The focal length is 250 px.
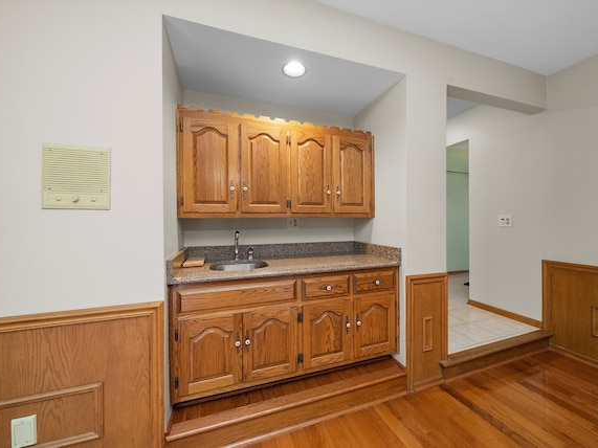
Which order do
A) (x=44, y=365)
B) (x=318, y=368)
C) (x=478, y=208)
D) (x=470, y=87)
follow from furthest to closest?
1. (x=478, y=208)
2. (x=470, y=87)
3. (x=318, y=368)
4. (x=44, y=365)

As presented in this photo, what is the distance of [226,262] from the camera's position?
2029 mm

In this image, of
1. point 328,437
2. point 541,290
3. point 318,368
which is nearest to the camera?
point 328,437

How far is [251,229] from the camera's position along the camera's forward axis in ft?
7.33

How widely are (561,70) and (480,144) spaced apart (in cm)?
94

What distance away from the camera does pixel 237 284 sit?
1.52 metres

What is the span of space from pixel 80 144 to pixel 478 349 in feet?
9.99

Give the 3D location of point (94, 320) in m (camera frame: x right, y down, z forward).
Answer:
(-0.94, 0.45, 1.19)

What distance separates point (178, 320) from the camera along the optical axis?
1.41 m

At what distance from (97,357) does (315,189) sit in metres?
1.63

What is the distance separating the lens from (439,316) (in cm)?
193

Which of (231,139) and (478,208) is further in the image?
(478,208)

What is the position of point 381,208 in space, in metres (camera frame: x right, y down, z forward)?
(0.70, -0.13, 2.09)

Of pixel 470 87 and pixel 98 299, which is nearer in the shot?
pixel 98 299

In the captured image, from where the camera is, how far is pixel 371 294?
1822mm

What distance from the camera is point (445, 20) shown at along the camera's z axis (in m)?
1.69

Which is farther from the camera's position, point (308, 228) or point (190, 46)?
point (308, 228)

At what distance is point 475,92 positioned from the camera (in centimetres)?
206

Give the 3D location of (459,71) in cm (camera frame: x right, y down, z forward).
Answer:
(128, -122, 197)

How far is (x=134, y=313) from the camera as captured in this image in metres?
1.23

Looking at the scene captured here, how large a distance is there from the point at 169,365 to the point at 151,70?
1552 millimetres

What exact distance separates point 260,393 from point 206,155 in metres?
1.61

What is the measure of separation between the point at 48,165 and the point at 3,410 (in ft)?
3.48
